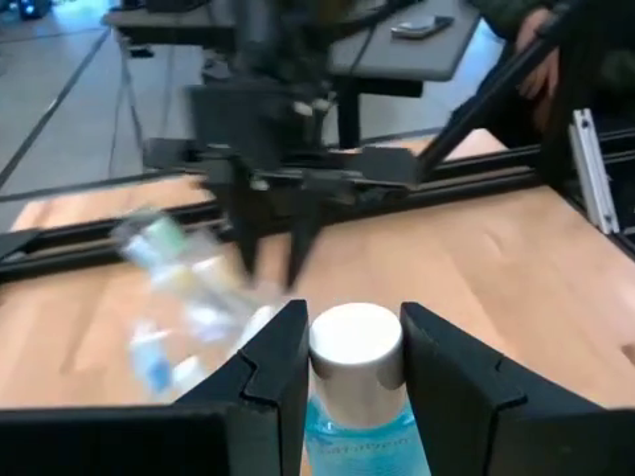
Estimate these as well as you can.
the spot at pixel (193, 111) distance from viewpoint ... 0.223 m
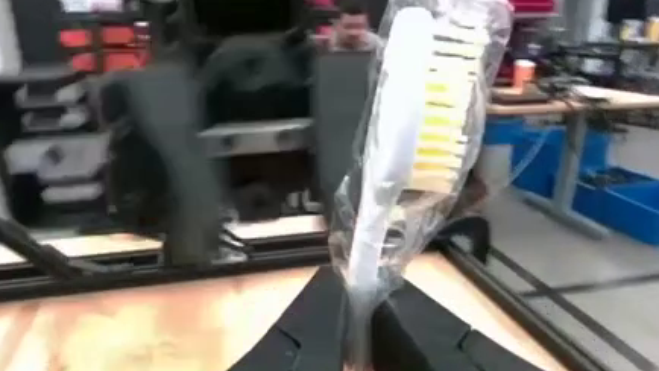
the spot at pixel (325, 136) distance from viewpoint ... 0.151 m
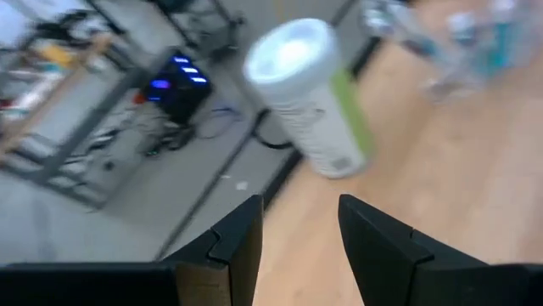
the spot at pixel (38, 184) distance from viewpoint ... 2.027 m
